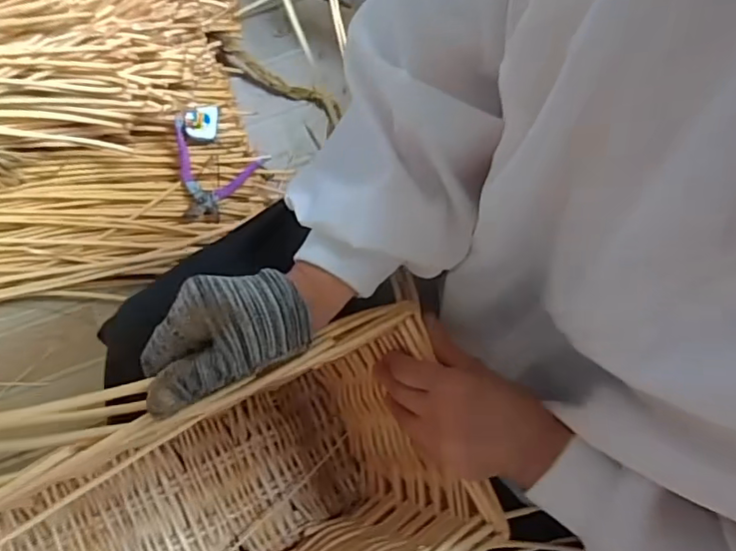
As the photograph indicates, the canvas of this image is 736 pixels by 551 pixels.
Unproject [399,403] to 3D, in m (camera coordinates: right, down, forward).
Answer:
(0.022, 0.092, 0.403)

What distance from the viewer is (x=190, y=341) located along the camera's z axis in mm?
315

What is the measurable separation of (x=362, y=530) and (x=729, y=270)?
35.4 cm

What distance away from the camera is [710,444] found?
0.290 meters

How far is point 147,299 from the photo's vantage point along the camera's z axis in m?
0.422

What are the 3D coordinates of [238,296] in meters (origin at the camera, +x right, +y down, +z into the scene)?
(-0.077, 0.013, 0.326)

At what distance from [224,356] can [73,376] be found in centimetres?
67.0

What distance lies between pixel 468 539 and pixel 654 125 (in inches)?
11.37

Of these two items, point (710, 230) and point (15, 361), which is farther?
point (15, 361)

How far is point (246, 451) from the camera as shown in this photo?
1.736ft

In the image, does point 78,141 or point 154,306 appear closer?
point 154,306

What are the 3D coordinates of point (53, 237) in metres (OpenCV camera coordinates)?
(-0.490, -0.059, 0.848)

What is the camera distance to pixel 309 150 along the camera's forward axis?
3.244ft

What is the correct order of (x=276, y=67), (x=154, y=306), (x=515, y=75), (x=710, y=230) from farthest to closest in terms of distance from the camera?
(x=276, y=67), (x=154, y=306), (x=515, y=75), (x=710, y=230)

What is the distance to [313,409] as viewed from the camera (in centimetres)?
56.3

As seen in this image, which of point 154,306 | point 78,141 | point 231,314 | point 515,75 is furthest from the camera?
point 78,141

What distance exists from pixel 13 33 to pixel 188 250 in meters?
0.366

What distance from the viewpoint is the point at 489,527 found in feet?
1.304

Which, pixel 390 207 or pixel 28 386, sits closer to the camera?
pixel 390 207

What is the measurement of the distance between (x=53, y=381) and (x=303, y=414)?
0.520 meters

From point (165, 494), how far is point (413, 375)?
267 millimetres

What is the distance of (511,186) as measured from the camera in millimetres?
331

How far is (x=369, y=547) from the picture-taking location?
432mm
